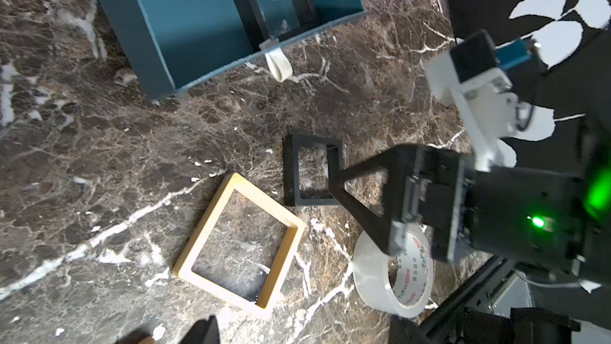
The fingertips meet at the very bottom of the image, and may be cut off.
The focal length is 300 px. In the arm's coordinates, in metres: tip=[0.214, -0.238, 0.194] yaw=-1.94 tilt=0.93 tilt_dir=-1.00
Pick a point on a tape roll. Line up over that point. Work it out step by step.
Tape roll: at (396, 303)
Where the gripper would land: (168, 278)
Gap right in the picture ≈ 0.224 m
Gap up in the picture ≈ -0.036 m
Picture right, in the arm's axes = (cos(yaw), sin(yaw)) = (cos(-1.94), sin(-1.94)) = (-0.361, -0.933)
Picture up, in the arm's axes = (-sin(yaw), cos(yaw)) = (0.933, -0.361)
Move = gap right × picture right + gap up × picture up = 0.224 × (-0.361, -0.933) + (-0.036) × (0.933, -0.361) = (-0.114, -0.196) m
Goal = tip + move = (0.214, -0.238) + (-0.114, -0.196) = (0.100, -0.434) m
Length of the move = √((-0.114)² + (-0.196)²) = 0.227 m
Lined up to begin with (within 0.02 m)? 0.227 ≥ 0.02, so no
